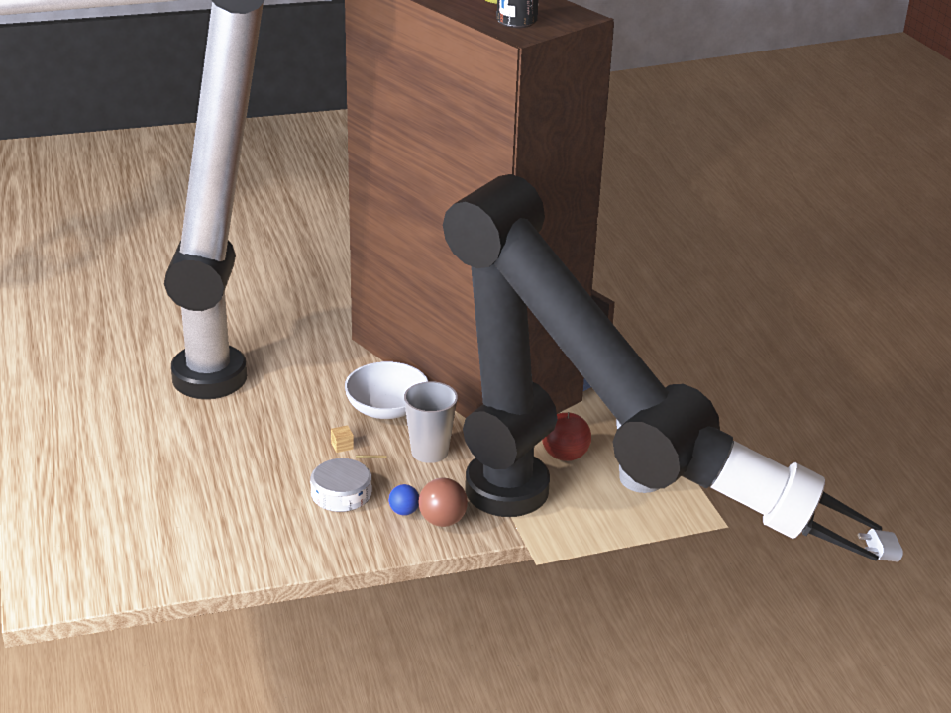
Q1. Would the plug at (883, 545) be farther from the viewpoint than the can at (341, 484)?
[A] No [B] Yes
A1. A

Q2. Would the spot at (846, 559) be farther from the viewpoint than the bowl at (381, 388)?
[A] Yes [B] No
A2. A

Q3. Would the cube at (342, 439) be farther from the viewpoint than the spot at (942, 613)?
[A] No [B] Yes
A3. A

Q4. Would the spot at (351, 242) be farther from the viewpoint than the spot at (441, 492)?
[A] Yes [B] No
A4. A

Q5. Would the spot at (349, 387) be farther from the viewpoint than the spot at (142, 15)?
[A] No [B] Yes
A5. A

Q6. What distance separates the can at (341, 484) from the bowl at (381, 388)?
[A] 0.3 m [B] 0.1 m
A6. A

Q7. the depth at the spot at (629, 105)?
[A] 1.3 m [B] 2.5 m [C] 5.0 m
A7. C

